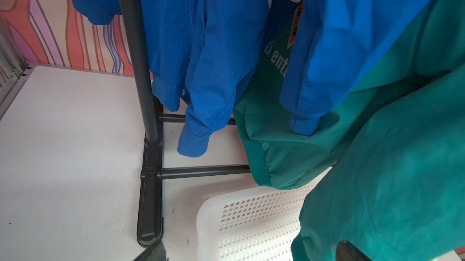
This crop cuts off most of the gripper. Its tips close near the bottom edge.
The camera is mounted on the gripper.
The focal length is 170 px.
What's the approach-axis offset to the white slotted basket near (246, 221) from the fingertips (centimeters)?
19.4
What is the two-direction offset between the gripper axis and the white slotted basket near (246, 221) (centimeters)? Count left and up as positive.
[0.3, -19.1]
